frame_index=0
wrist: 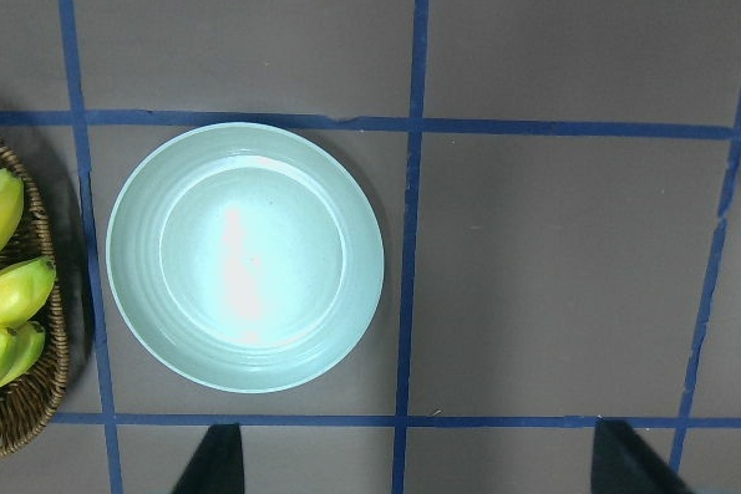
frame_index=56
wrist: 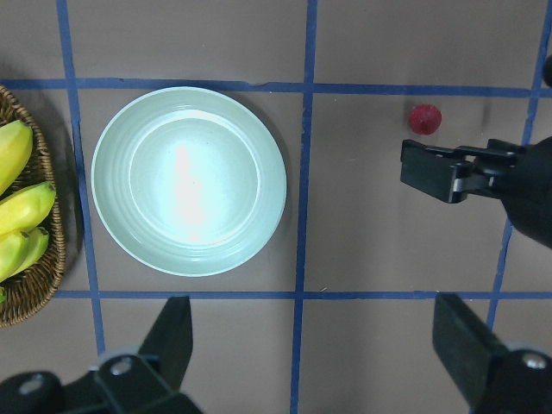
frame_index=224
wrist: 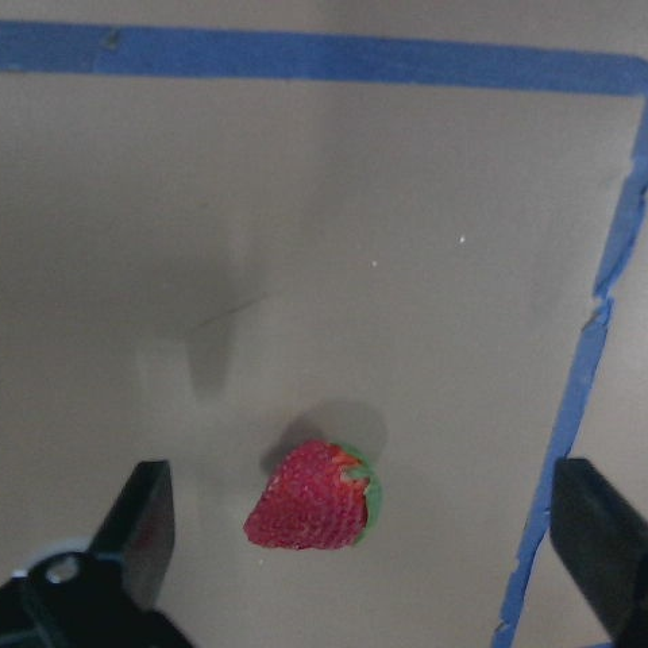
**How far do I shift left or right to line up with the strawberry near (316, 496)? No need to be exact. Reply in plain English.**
With respect to the gripper tips, the lateral displacement of the strawberry near (316, 496) is 11 millimeters left.

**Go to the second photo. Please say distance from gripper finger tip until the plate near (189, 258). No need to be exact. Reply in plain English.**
The gap from the gripper tips to the plate near (189, 258) is around 305 millimeters.

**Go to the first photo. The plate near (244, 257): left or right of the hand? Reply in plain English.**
For alignment with the plate near (244, 257), the direction of travel is left.

